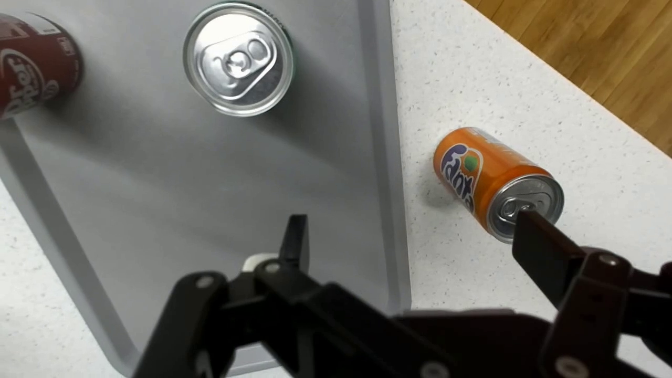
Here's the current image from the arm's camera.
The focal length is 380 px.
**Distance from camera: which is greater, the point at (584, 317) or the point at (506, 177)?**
the point at (506, 177)

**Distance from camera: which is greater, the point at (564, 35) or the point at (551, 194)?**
the point at (564, 35)

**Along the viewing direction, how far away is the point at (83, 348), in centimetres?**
38.5 centimetres

